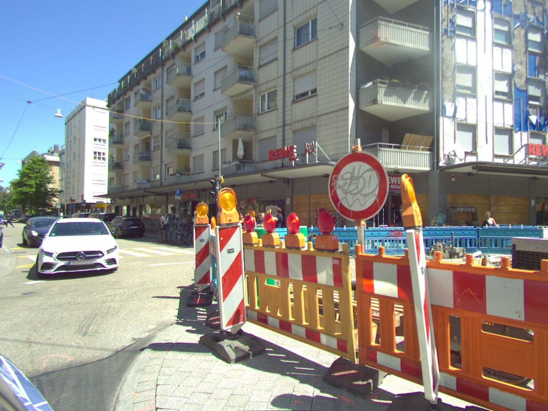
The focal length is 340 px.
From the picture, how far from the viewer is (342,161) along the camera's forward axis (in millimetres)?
15336

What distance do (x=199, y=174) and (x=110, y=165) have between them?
720 inches

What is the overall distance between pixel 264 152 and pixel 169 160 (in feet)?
38.9

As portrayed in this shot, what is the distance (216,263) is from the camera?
1182 centimetres

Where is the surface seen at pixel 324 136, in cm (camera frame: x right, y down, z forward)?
(241, -321, 1621)

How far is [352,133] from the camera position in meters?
15.3

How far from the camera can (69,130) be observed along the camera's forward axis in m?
57.7

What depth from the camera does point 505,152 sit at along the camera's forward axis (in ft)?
55.9

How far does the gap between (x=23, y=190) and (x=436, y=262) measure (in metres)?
79.2

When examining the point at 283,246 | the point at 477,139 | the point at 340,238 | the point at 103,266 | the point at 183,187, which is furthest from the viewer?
the point at 183,187

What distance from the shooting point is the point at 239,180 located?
19.3m

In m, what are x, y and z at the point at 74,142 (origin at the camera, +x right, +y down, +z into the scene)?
(-30.90, -9.53, 53.75)

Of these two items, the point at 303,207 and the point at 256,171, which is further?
the point at 256,171

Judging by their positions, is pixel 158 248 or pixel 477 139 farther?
pixel 158 248

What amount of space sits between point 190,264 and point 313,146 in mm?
7139

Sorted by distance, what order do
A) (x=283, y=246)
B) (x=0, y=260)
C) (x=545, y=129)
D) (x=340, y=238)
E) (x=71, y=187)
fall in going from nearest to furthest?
(x=283, y=246), (x=340, y=238), (x=0, y=260), (x=545, y=129), (x=71, y=187)

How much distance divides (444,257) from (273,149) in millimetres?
10518

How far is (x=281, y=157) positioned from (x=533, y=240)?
12.7 meters

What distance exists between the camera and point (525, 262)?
11.5 meters

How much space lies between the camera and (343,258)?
40.4 feet

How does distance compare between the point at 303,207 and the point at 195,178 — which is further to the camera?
the point at 195,178

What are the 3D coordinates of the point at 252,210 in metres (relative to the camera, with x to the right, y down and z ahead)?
(-1.26, 0.31, 20.69)

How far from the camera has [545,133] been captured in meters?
17.8
